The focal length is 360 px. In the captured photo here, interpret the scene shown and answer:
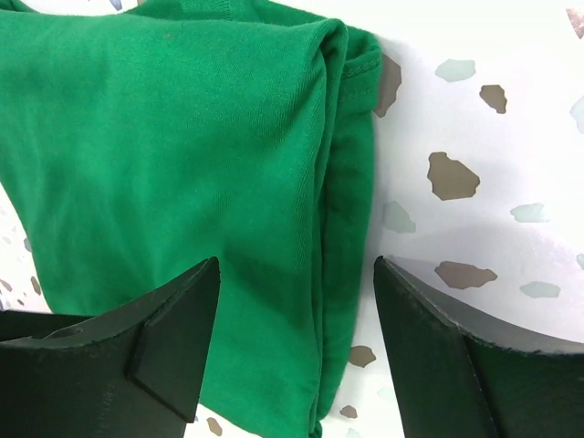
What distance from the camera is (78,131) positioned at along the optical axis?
0.168m

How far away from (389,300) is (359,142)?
0.056m

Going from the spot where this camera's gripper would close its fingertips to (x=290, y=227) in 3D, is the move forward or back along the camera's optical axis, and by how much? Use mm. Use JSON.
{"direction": "back", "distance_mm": 19}

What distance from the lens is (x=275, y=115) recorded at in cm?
11.3

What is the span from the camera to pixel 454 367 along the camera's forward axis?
0.239 ft

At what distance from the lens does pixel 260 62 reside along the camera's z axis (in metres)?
0.111

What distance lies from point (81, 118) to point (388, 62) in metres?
0.137

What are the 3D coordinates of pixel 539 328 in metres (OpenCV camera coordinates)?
(0.089, 0.038, 0.131)

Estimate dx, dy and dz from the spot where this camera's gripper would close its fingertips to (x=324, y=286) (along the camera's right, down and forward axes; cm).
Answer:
(1.2, 0.8, 0.2)

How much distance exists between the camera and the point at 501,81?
0.108 m

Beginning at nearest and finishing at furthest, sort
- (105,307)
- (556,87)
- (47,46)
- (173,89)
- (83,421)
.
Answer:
(83,421), (556,87), (173,89), (47,46), (105,307)

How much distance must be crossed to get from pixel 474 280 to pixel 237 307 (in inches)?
4.00

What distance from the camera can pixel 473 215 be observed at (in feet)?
0.416

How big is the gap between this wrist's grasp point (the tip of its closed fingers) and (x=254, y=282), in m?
0.020

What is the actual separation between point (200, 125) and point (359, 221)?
0.069 m

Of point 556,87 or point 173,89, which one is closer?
point 556,87

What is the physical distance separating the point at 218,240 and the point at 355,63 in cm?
8.7

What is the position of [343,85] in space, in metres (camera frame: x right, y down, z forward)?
(0.015, -0.046, 0.117)

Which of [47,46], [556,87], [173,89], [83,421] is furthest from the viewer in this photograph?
[47,46]

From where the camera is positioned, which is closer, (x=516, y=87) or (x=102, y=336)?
(x=102, y=336)

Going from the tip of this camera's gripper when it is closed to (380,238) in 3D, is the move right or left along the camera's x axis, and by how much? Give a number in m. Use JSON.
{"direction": "right", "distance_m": 0.034}

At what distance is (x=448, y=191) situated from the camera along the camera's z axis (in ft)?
0.418

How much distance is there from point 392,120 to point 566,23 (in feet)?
0.174

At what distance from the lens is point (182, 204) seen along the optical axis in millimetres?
152

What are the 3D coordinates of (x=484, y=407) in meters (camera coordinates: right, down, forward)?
(0.033, 0.032, 0.063)

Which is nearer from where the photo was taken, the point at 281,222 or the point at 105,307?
the point at 281,222

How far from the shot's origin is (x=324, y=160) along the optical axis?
0.122m
